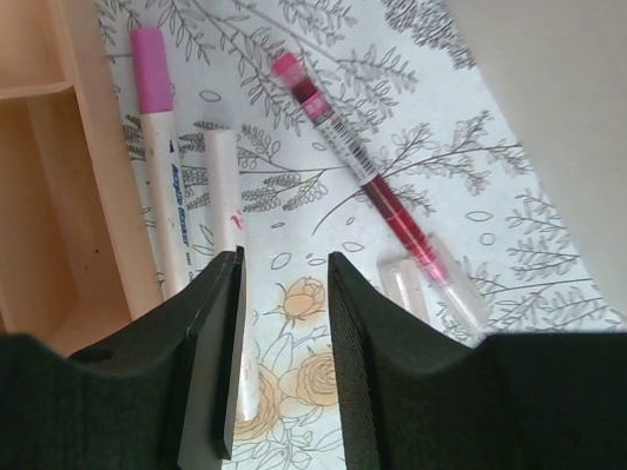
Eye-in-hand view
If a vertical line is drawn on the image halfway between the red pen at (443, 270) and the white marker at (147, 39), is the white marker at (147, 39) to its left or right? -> left
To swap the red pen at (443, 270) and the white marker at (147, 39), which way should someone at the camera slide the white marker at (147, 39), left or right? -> right
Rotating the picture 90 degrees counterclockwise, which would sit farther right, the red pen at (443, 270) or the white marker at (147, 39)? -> the red pen
